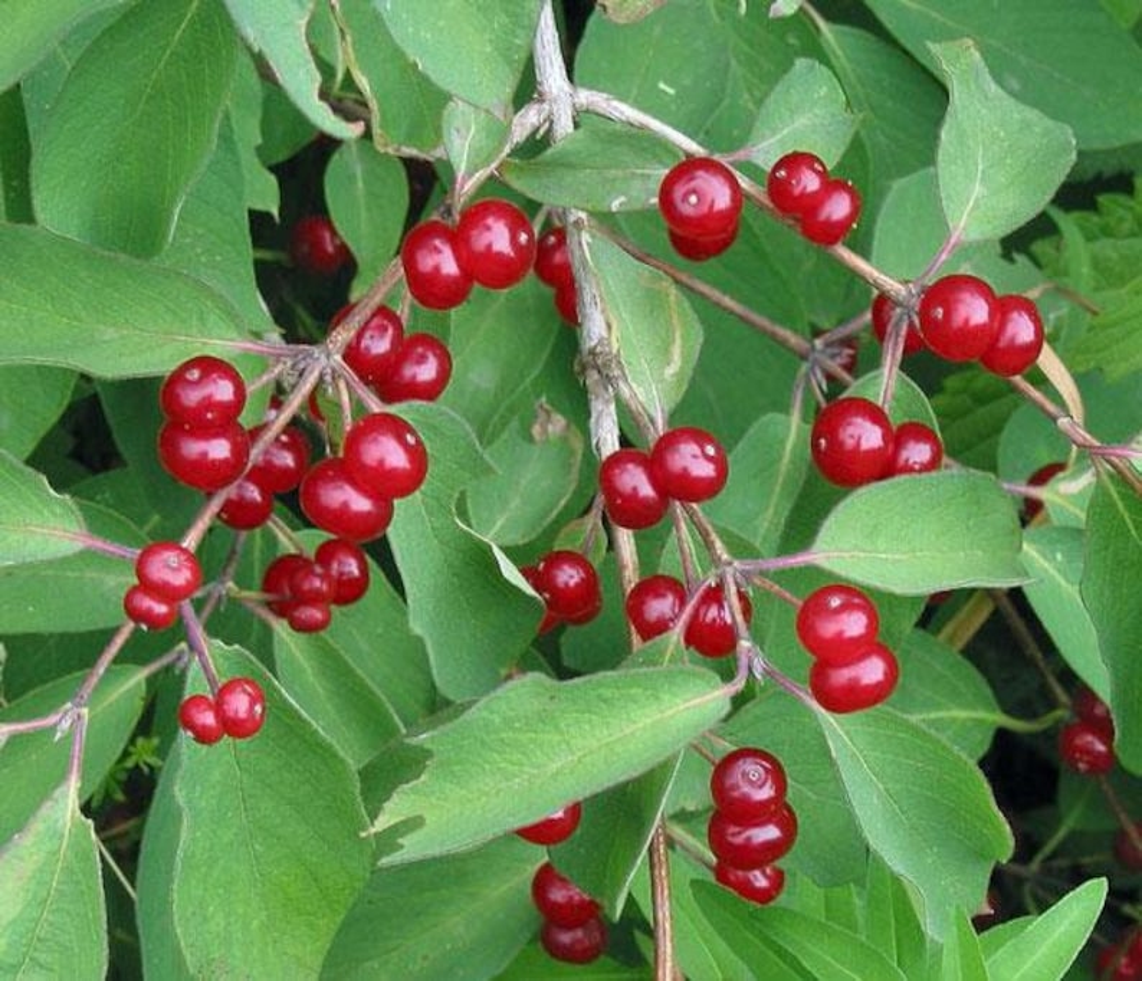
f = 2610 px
[request] I'd like the distance from the camera to the point at (x=485, y=512). Report lengths in meters. Format: JSON
[reply] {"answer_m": 0.270}
[request] Give the depth of the green leaf at (x=542, y=754) relative to the camera. Report lengths in meters. Format: JSON
[reply] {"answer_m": 0.225}
[request] Depth of the red berry at (x=343, y=502) from the viewer? Report lengths in meters. Format: JSON
[reply] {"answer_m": 0.239}
[request] the depth at the point at (x=599, y=173)? Report lengths in meters. Format: JSON
[reply] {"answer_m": 0.250}
[request] From the camera, how far is the point at (x=133, y=135)? Report lengths in meters. Format: JSON
[reply] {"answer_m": 0.267}
